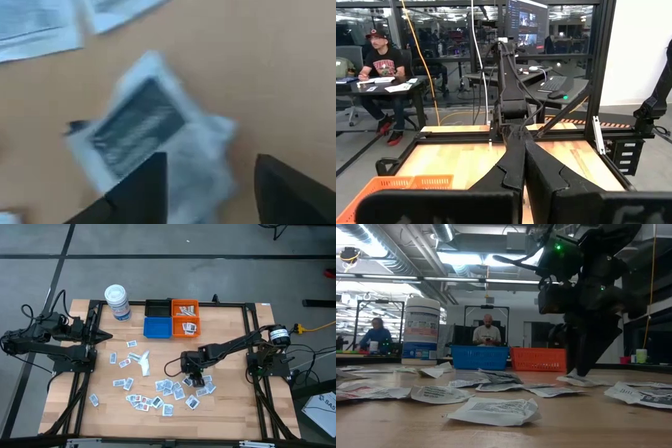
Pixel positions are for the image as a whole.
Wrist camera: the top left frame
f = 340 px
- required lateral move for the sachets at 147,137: Left
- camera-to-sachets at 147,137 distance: 121 mm
